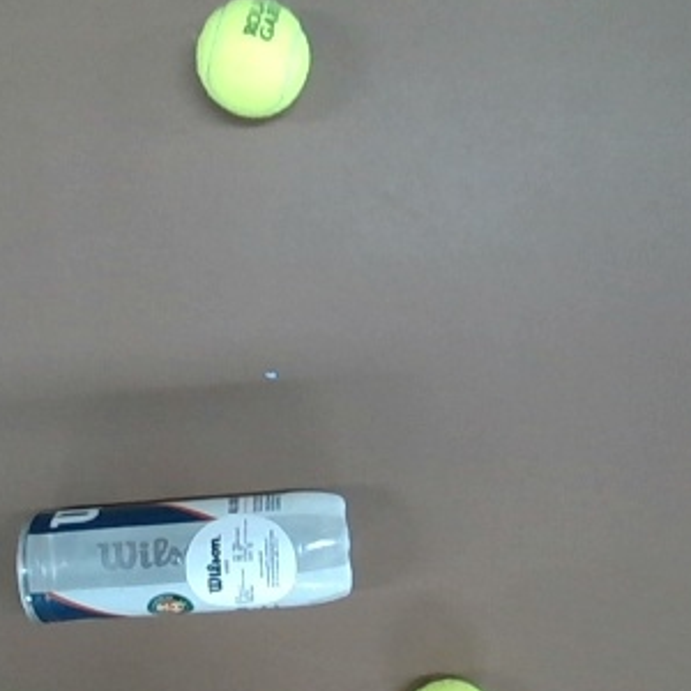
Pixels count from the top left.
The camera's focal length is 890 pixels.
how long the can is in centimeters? 21.3
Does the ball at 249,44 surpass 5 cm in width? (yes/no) yes
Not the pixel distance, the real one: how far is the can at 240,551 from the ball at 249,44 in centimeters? 30.3
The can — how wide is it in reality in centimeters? 7.1
